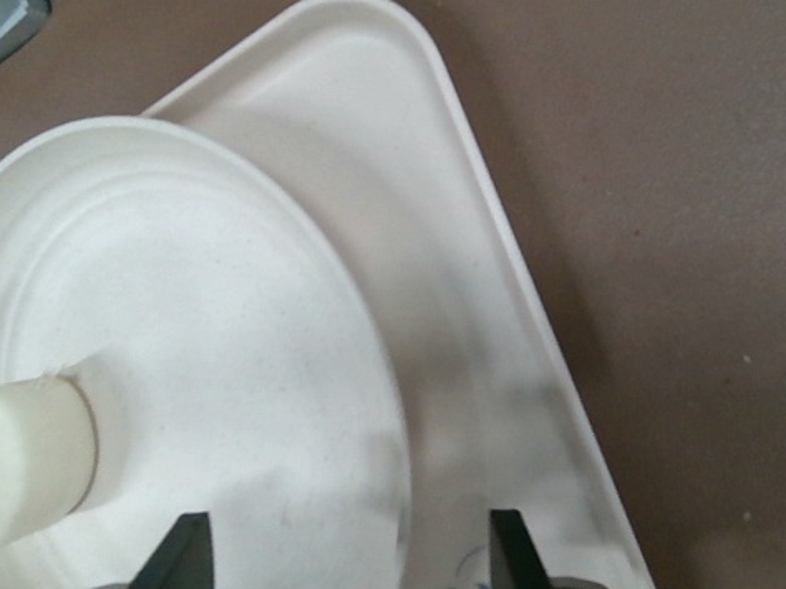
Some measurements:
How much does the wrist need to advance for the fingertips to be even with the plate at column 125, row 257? 6.2 cm
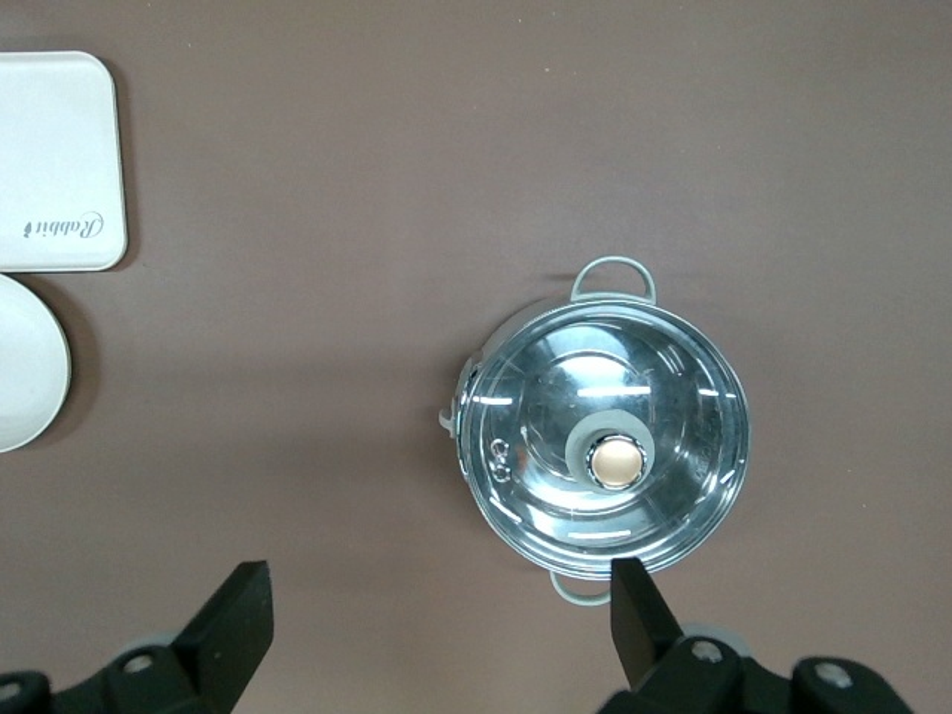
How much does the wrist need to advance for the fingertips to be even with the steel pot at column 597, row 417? 29.5 cm
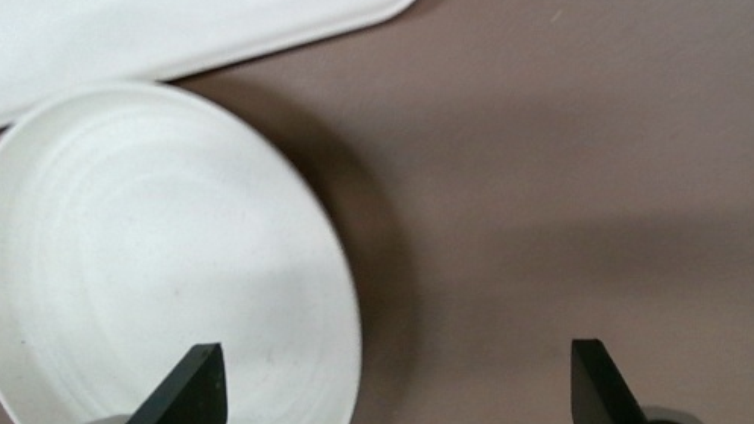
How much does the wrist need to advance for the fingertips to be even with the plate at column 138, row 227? 10.4 cm
